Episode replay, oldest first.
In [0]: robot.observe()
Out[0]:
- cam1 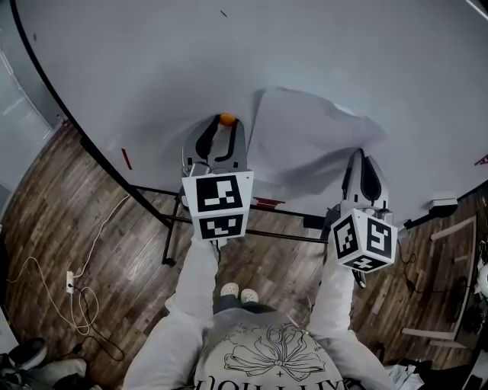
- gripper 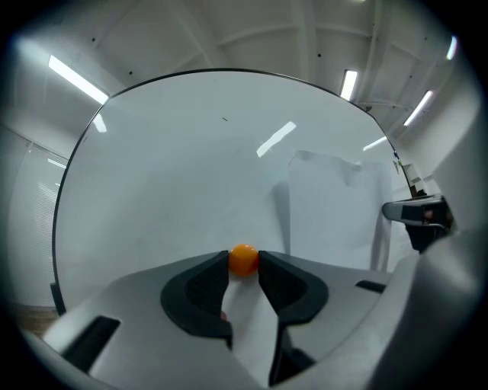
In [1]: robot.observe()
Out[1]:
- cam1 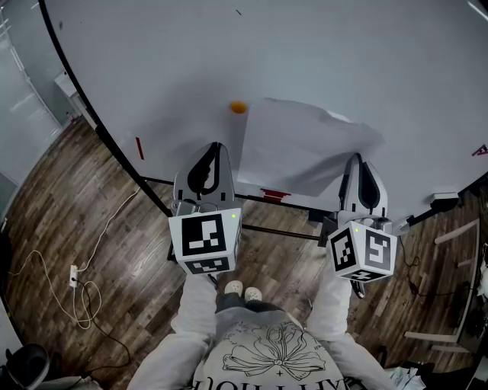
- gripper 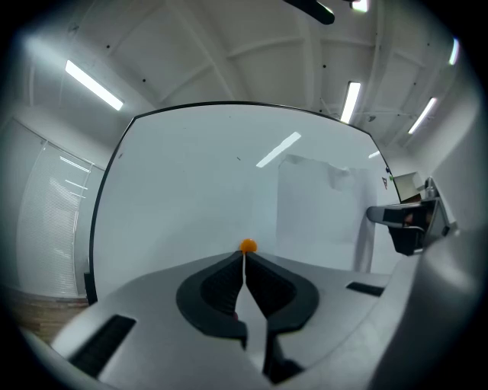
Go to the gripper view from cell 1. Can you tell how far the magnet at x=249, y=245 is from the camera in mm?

About 200 mm

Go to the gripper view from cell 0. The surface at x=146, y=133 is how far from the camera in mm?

About 142 mm

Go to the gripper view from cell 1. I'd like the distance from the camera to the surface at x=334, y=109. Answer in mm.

About 2059 mm

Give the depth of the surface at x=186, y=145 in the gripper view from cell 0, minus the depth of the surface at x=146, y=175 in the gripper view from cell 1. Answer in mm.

-97 mm

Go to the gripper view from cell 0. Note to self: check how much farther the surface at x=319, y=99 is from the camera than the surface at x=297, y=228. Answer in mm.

About 113 mm

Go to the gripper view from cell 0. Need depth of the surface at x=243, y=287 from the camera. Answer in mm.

About 101 mm

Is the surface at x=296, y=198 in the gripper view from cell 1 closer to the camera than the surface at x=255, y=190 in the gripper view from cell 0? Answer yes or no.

No

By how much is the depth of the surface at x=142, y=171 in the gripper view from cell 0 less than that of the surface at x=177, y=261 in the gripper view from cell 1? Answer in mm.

58 mm

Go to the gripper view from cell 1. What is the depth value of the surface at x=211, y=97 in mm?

About 2016 mm

